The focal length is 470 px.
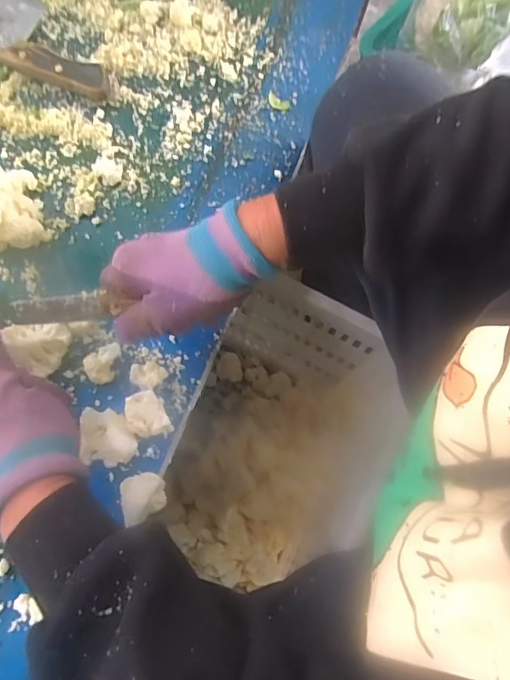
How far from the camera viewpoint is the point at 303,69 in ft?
1.577

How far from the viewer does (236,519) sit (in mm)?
623

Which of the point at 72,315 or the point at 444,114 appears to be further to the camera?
the point at 72,315

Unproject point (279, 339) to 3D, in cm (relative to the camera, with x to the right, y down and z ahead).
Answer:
(3.4, 0.0, 65.5)

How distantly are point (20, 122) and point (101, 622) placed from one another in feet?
1.409

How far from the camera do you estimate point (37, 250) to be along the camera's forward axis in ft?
1.338

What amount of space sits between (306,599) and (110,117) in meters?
0.462

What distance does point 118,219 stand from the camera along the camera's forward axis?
1.385 feet

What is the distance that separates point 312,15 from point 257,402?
0.479 m

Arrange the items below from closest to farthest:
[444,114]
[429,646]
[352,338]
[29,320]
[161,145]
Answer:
1. [429,646]
2. [444,114]
3. [29,320]
4. [161,145]
5. [352,338]

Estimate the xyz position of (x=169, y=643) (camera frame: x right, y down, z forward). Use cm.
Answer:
(-4.0, 14.4, 21.7)

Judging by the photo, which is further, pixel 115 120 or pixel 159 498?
pixel 115 120

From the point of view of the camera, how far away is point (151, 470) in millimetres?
369

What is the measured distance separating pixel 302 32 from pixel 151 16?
154 millimetres

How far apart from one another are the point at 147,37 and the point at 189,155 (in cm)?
14.5

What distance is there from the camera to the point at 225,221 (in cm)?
28.5

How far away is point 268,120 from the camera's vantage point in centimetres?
46.5

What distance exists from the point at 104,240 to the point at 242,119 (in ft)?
0.587

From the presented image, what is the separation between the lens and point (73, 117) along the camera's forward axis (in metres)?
0.446

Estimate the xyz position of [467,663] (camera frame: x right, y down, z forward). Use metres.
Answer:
(0.087, 0.132, 0.193)

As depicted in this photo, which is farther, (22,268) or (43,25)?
(43,25)

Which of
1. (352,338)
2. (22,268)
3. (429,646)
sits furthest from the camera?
(352,338)

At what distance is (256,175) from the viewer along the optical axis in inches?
17.65
